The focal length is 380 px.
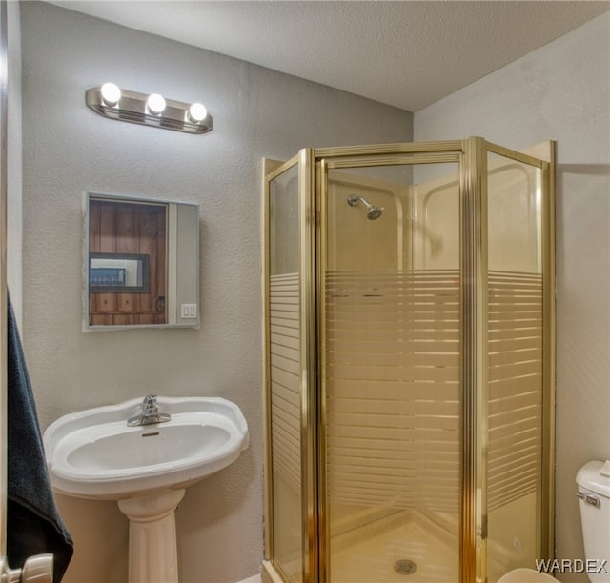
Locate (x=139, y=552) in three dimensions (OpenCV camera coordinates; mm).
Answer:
(-603, 954, 1379)

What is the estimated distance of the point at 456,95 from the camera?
208 centimetres

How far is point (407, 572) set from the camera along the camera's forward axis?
1603 mm

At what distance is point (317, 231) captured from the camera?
153 centimetres

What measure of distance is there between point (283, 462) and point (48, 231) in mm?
1376

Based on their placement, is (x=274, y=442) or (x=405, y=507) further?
(x=274, y=442)

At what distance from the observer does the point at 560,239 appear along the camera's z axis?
5.35ft

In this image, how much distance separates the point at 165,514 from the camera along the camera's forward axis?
1396mm

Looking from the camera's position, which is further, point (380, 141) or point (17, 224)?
point (380, 141)

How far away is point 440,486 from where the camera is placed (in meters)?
1.47

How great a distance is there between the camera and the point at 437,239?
147cm

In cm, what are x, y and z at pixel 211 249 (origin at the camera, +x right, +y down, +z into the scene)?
(-43, -19, 174)

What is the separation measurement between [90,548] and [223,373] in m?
0.83

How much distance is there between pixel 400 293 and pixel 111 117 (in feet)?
4.46

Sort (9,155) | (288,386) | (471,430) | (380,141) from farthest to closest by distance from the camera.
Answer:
(380,141) → (288,386) → (471,430) → (9,155)

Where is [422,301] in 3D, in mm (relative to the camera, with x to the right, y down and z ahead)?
(455, 39, 1461)

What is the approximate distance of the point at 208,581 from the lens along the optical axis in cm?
171

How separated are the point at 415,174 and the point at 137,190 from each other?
1.14m

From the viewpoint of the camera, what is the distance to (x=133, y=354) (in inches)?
62.2

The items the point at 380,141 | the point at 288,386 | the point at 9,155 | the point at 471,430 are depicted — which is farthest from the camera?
the point at 380,141

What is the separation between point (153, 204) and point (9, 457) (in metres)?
1.18

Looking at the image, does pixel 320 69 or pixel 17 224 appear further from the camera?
pixel 320 69

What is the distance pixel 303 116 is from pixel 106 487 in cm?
182
